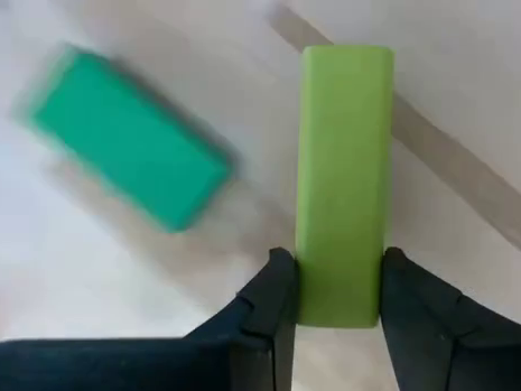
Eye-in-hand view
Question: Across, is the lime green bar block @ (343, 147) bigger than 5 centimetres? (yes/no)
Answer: no

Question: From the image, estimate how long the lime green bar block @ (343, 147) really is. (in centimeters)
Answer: 7.4

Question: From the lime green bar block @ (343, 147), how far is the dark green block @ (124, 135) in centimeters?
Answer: 6.7

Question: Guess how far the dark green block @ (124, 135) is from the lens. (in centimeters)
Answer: 11.1

